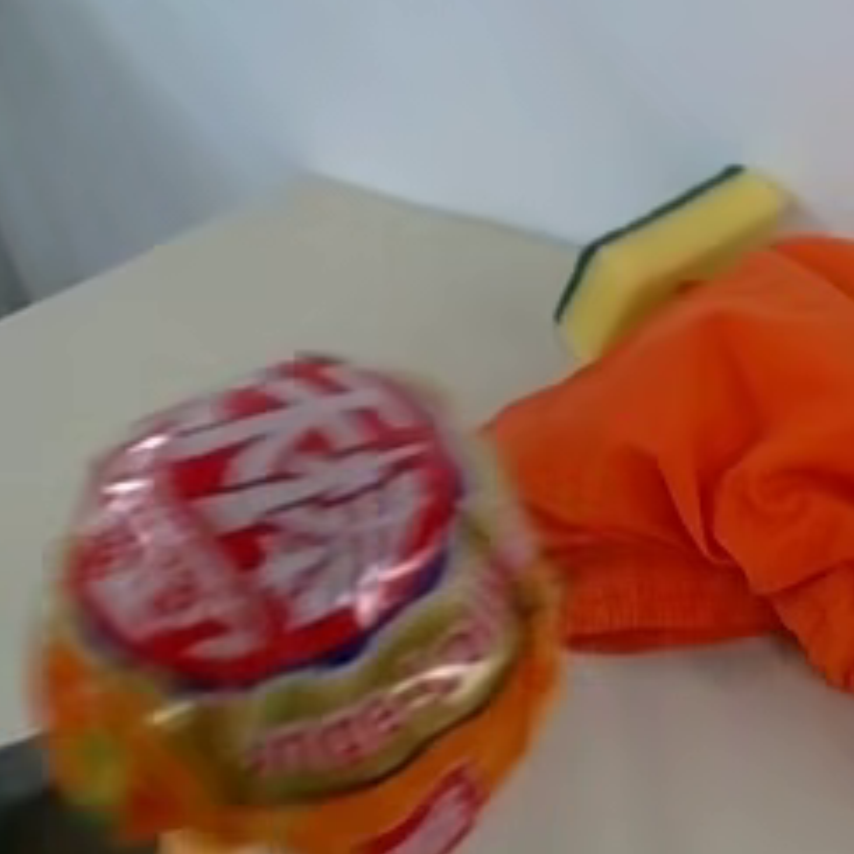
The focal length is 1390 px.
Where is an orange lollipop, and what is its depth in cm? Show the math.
Location: (299, 624)
Opposite edges: (46, 738), (514, 769)
Apparent size = sqrt((514 - 46)**2 + (769 - 738)**2) = 469 px
True size ~ 2.5 cm
Distance from the camera = focal length * true size / apparent size = 1390 * 2.5 / 469 = 7.4 cm
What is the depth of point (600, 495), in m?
0.431
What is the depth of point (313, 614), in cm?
7.0
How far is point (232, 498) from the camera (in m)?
0.072
